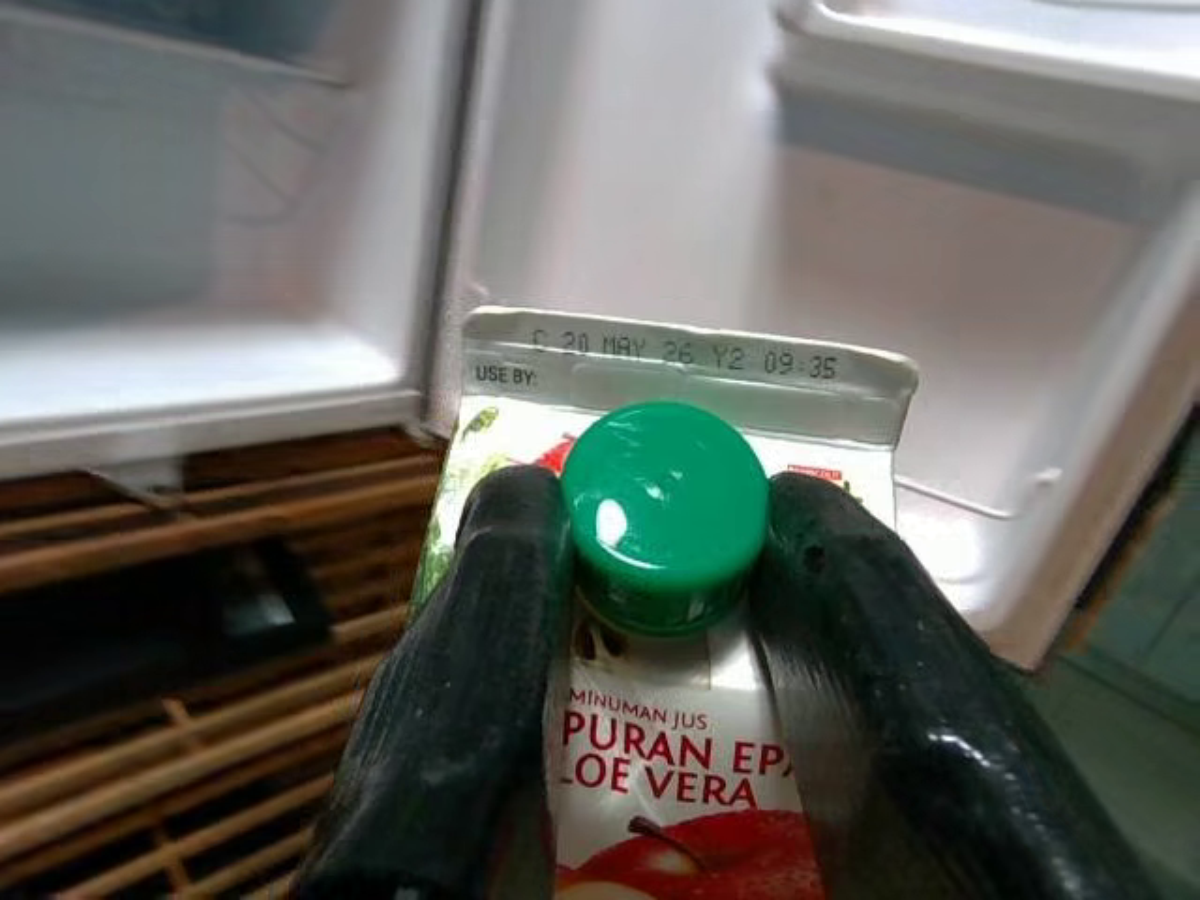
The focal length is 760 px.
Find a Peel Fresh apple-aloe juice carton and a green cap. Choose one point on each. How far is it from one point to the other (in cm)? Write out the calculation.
Peel Fresh apple-aloe juice carton: at (664, 422), depth ≈ 9.9 cm
Green cap: at (664, 486), depth ≈ 9.2 cm
Difference in the image plane ≈ 0.8 cm
Depth difference = 9.9 - 9.2 = 0.7 cm
Straight-line distance = √(difference in the image plane² + depth difference²) = √(0.8² + 0.7²) = 1.1 cm
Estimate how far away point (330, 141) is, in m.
0.562
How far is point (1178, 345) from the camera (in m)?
0.280
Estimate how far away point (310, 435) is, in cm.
49.6
